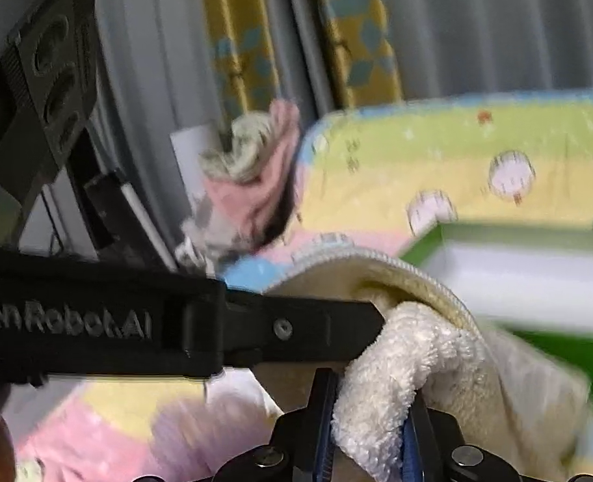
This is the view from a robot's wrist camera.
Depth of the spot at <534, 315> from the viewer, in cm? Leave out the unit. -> 34
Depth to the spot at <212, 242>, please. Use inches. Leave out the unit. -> 31
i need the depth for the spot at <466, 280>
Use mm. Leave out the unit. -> 442
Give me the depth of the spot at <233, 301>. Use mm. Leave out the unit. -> 100
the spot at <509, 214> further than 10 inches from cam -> yes
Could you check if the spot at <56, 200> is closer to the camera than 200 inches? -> yes
